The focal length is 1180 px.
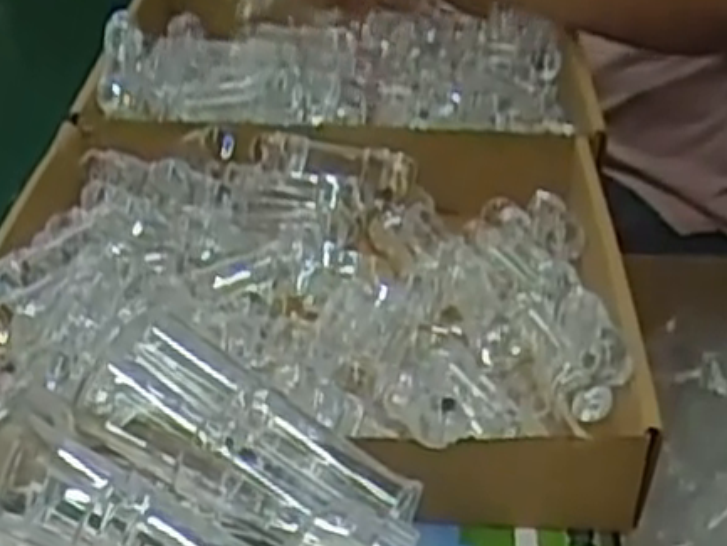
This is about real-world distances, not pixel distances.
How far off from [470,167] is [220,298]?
0.642 feet

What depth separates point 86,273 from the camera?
559 millimetres

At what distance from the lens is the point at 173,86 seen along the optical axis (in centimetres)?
75.5

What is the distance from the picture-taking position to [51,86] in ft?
4.107

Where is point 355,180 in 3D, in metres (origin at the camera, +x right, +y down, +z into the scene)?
(-0.005, -0.054, 0.688)

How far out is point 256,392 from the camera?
43.8 centimetres

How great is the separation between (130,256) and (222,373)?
0.544 feet

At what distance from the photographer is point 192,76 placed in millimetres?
772

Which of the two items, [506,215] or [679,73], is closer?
[506,215]

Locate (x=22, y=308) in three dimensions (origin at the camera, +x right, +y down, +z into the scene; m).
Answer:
(-0.159, 0.016, 0.543)

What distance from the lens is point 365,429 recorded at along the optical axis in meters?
0.468

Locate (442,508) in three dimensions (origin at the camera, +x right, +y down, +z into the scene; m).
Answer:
(0.033, 0.099, 0.497)

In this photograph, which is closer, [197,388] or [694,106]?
[197,388]

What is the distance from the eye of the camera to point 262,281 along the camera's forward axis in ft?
1.970

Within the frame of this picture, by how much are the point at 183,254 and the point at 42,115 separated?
671 millimetres

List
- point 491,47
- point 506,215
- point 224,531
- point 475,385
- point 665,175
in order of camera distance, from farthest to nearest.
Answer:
point 665,175 > point 491,47 > point 506,215 > point 475,385 > point 224,531

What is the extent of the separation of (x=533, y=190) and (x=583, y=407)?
8.83 inches

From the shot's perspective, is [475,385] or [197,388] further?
[475,385]

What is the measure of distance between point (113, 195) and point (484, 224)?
0.206 metres

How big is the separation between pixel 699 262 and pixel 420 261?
272 millimetres

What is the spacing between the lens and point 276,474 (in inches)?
16.91

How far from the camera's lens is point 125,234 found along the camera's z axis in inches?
23.34

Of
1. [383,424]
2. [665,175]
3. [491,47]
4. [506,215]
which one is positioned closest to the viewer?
[383,424]
